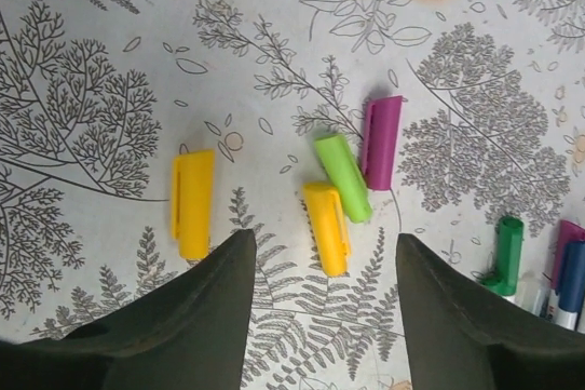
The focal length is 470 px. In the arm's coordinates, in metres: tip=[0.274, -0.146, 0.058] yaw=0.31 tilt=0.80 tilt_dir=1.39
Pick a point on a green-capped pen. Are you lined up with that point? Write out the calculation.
Green-capped pen: pixel (331, 147)
Going straight down, the gripper lands at: (277, 208)
Gap right in the picture ≈ 0.020 m
Gap up in the picture ≈ 0.025 m
Picture right, in the arm's axes = (cos(yaw), sin(yaw)) = (cos(0.31), sin(0.31)) = (0.952, 0.305)
Picture up, in the arm's axes = (-sin(yaw), cos(yaw)) = (-0.305, 0.952)
Move = gap right × picture right + gap up × picture up = 0.020 × (0.952, 0.305) + 0.025 × (-0.305, 0.952) = (0.011, 0.030) m
Goal = tip + move = (0.274, -0.146) + (0.011, 0.030) = (0.285, -0.116) m
Distance to move = √(0.011² + 0.030²) = 0.032 m
Lined up (within 0.02 m)? 0.032 ≥ 0.02, so no
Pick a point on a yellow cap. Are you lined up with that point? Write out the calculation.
Yellow cap: pixel (322, 196)
Going straight down, the gripper lands at: (277, 208)
Gap right in the picture ≈ 0.016 m
Gap up in the picture ≈ 0.005 m
Picture right, in the arm's axes = (cos(yaw), sin(yaw)) = (cos(0.31), sin(0.31)) = (0.952, 0.305)
Picture up, in the arm's axes = (-sin(yaw), cos(yaw)) = (-0.305, 0.952)
Move = gap right × picture right + gap up × picture up = 0.016 × (0.952, 0.305) + 0.005 × (-0.305, 0.952) = (0.014, 0.010) m
Goal = tip + move = (0.274, -0.146) + (0.014, 0.010) = (0.288, -0.136) m
Distance to move = √(0.014² + 0.010²) = 0.017 m
Lined up (within 0.02 m)? 0.017 < 0.02, so yes
